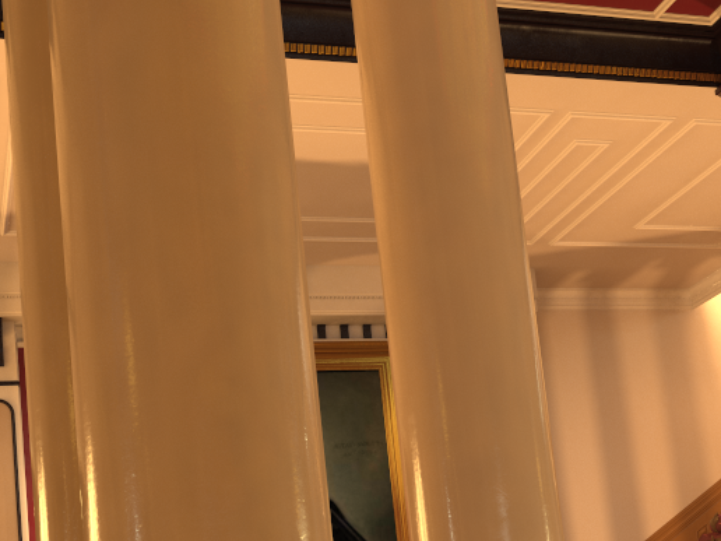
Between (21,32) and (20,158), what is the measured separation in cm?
27

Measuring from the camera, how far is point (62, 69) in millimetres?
1836

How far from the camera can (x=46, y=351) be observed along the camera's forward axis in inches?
97.2

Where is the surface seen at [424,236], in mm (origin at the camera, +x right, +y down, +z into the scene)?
(141, -70, 2826)

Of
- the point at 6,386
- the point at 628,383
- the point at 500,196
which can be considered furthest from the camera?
the point at 628,383

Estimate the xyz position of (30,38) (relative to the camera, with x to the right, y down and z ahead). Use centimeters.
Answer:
(-70, -47, 270)

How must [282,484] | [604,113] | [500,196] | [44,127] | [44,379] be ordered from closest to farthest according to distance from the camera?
[282,484] → [44,379] → [44,127] → [500,196] → [604,113]

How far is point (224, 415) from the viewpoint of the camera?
1593mm

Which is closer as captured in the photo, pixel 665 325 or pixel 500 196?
pixel 500 196

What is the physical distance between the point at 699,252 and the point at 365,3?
9.75 m

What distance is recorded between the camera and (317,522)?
1.64 metres

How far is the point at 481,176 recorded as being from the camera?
9.41 ft

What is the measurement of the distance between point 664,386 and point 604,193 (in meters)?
3.13

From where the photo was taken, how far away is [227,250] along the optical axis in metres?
1.68

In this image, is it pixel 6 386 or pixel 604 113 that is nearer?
pixel 604 113

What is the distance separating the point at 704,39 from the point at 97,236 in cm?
698

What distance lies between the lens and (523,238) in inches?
115

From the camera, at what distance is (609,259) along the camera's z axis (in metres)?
12.2

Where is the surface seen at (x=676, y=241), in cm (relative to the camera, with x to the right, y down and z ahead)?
(300, -26, 1190)

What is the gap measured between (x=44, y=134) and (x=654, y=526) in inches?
422

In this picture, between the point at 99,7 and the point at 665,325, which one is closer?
the point at 99,7

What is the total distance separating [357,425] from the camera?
37.2ft

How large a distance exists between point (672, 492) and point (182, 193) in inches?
455
